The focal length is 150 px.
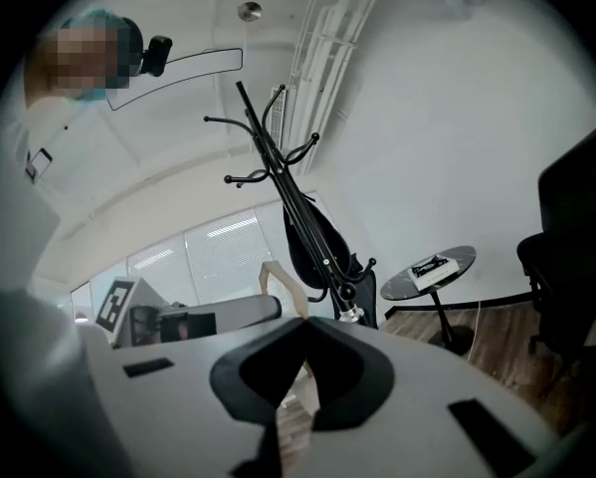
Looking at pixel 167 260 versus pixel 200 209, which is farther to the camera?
pixel 200 209

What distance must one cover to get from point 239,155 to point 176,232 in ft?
5.402

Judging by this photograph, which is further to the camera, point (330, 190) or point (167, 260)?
point (330, 190)

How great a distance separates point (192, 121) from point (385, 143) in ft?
8.142

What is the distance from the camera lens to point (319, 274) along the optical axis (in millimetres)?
323

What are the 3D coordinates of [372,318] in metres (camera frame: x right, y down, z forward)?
(0.517, 0.552, 0.902)

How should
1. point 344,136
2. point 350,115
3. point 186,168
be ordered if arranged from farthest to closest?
point 186,168
point 344,136
point 350,115

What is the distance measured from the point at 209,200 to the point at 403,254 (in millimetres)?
2745

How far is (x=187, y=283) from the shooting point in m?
1.646

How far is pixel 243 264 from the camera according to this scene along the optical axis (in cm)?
183.9

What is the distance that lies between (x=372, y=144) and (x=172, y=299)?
10.162 ft

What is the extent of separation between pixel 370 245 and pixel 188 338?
2263mm

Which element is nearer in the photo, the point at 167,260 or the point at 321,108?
the point at 321,108

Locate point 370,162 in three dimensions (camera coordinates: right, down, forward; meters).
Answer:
(0.872, -0.929, 1.598)

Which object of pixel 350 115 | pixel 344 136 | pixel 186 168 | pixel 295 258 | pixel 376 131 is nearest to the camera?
pixel 295 258

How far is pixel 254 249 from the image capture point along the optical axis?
1926mm

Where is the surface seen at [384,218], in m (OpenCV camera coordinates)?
(1.069, -0.257, 1.688)

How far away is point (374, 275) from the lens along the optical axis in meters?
1.007

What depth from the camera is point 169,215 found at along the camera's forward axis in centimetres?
188.3

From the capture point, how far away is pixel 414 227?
134.1cm

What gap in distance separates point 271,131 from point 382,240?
2.062 m

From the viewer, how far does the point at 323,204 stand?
7.833 ft

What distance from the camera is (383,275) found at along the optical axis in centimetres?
195.1
